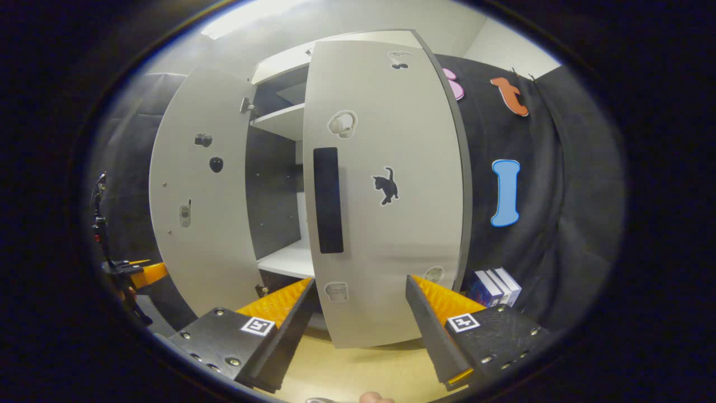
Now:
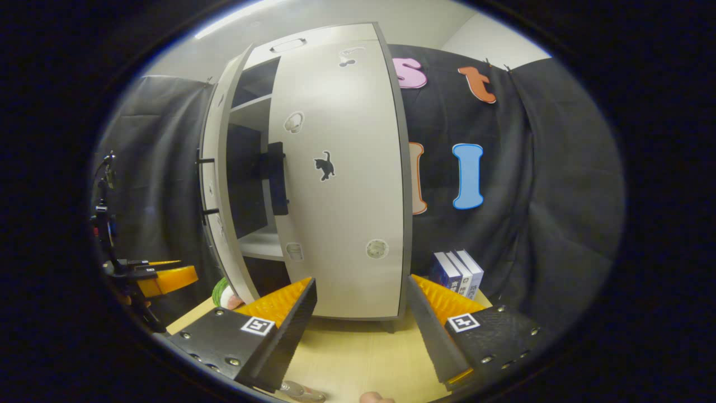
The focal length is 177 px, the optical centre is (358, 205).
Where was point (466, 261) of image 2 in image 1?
[505, 278]
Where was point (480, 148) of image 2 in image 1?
[517, 163]
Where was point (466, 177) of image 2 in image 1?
[504, 194]
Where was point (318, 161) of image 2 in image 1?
[377, 179]
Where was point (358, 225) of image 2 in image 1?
[417, 250]
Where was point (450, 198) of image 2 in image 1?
[489, 216]
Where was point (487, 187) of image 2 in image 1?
[523, 204]
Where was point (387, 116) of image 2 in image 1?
[449, 133]
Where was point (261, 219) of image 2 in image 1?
[295, 234]
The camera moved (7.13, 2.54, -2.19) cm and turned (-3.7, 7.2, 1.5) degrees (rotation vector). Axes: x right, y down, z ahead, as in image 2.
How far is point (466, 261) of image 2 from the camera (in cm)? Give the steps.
In image 1: (505, 278)
Lens distortion: too large to triangulate
Estimated depth ~ 42.6 cm
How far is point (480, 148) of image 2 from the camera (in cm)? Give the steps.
In image 1: (517, 163)
Lens distortion: too large to triangulate
Estimated depth ~ 57.1 cm
